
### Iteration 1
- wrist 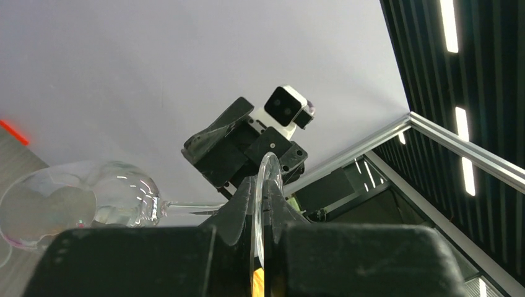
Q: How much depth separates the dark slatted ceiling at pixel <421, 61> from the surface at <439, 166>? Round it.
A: 0.8 meters
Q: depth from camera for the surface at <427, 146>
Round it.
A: 3.4 meters

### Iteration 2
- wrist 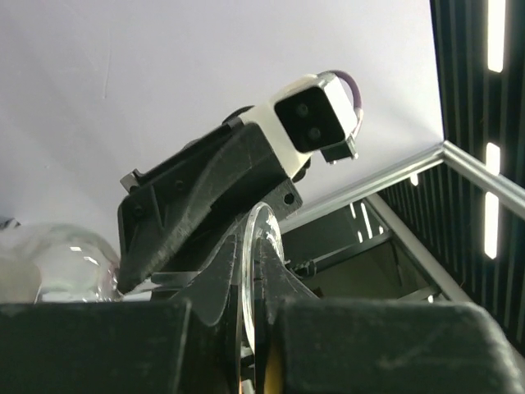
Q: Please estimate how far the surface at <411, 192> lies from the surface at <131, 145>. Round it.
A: 4.1 meters
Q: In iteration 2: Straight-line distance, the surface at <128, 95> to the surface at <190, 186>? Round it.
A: 0.5 meters

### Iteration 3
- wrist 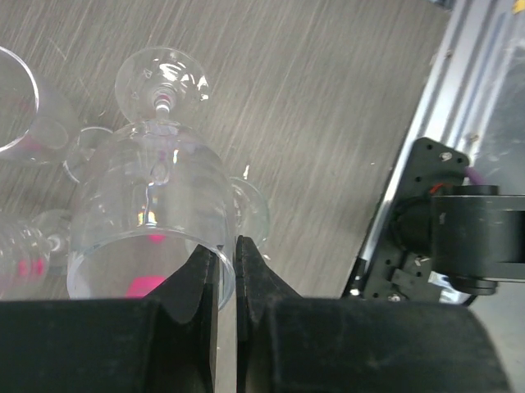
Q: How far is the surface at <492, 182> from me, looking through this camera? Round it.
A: 0.4 meters
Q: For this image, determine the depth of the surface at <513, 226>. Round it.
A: 0.3 meters
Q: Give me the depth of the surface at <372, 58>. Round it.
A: 0.4 meters

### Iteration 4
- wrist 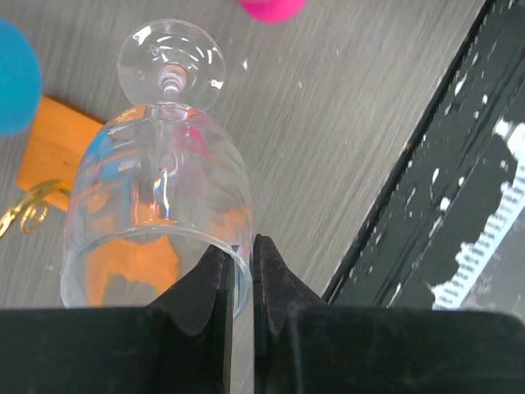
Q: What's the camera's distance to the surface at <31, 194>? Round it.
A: 0.3 meters

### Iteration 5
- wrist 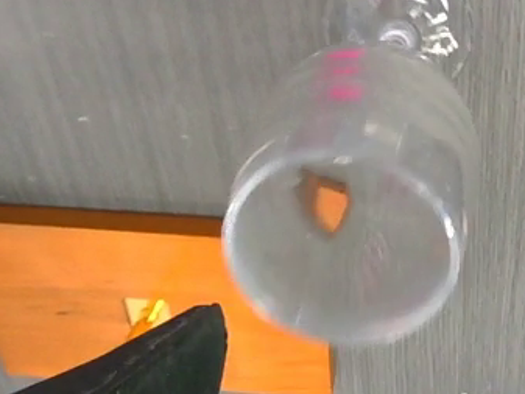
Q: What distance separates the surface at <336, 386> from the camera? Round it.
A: 0.4 meters
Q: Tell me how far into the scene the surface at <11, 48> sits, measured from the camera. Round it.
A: 0.4 meters
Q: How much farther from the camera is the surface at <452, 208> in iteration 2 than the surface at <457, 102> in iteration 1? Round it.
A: 1.1 meters

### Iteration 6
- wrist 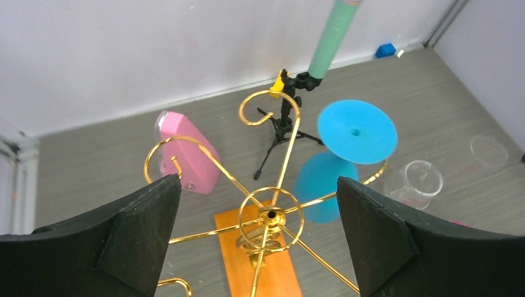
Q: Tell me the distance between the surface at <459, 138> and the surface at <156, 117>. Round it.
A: 0.8 meters
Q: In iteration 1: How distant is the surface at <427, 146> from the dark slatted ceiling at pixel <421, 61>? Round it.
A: 1.3 meters
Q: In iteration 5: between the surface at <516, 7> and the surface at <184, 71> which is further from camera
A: the surface at <184, 71>
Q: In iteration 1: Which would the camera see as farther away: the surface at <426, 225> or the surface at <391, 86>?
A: the surface at <426, 225>
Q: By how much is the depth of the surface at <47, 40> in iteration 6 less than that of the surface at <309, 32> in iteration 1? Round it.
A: 0.2 meters
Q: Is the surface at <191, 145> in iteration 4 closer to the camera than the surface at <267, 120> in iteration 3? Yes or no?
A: yes
